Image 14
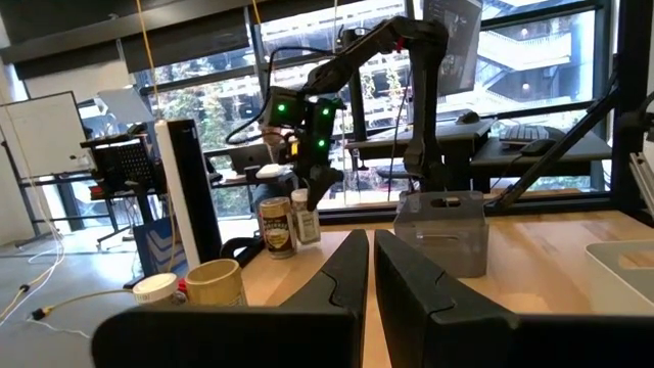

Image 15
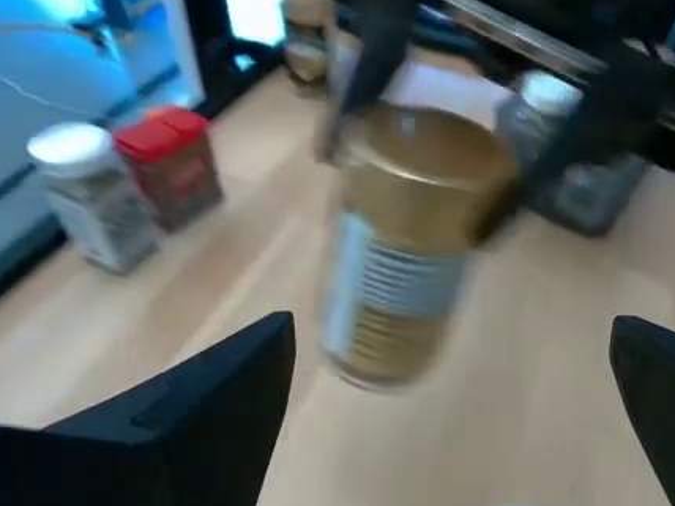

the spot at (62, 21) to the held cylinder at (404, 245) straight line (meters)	3.16
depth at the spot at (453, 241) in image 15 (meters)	0.16
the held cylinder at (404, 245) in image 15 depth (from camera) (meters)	0.16
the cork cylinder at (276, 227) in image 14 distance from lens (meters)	0.64
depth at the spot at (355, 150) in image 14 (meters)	1.23
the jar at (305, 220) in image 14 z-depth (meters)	0.65
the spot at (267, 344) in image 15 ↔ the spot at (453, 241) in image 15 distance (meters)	0.09
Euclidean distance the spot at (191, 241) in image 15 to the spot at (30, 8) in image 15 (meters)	3.08
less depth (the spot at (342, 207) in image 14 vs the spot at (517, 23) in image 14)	spot at (342, 207) in image 14
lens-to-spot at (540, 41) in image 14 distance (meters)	3.02
